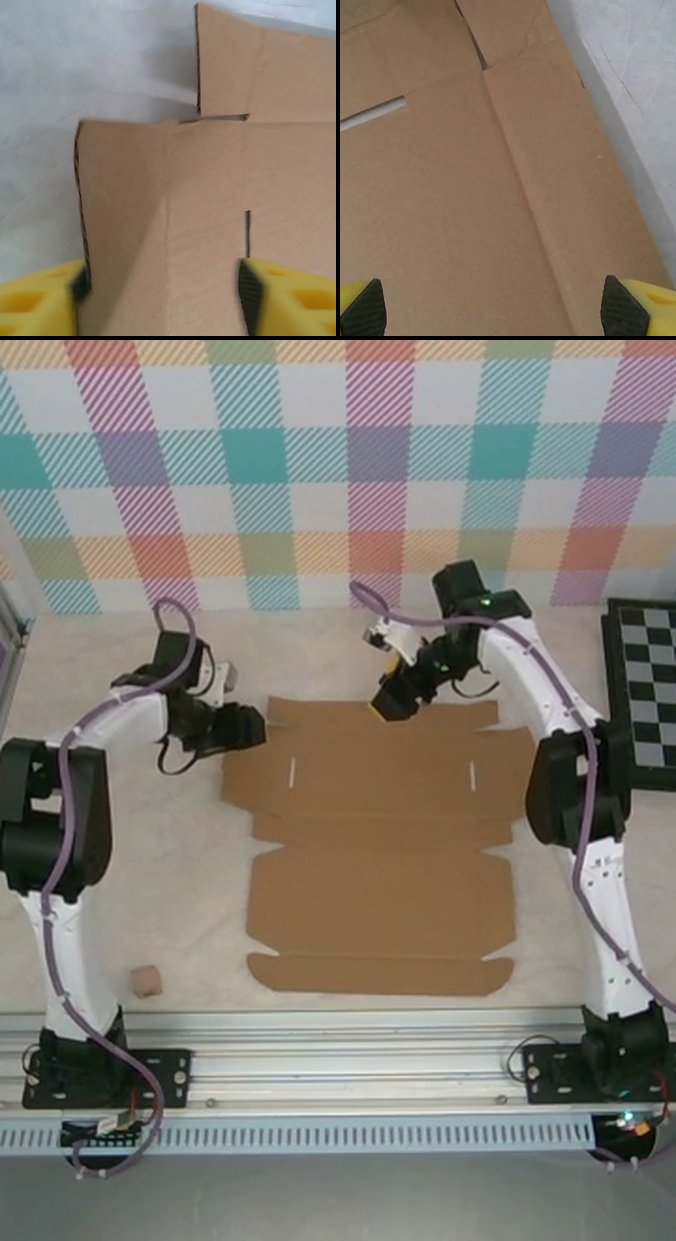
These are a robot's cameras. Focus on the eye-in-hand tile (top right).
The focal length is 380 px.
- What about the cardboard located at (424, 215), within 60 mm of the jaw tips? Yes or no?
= no
